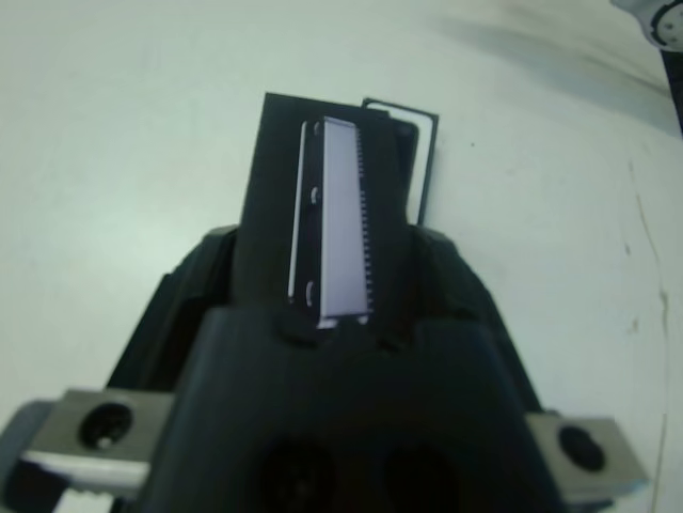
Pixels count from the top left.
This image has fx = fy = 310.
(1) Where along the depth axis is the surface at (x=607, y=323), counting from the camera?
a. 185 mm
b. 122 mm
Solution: a. 185 mm
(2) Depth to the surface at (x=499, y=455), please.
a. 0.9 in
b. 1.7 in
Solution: b. 1.7 in
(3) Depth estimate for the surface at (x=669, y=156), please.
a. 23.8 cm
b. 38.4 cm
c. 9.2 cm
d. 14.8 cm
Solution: a. 23.8 cm
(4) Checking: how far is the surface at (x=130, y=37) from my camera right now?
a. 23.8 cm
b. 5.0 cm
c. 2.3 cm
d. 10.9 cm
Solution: a. 23.8 cm
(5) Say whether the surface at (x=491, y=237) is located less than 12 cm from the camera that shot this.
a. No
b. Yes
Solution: a. No
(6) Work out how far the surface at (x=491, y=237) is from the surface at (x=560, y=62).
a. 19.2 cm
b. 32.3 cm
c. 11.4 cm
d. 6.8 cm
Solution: a. 19.2 cm
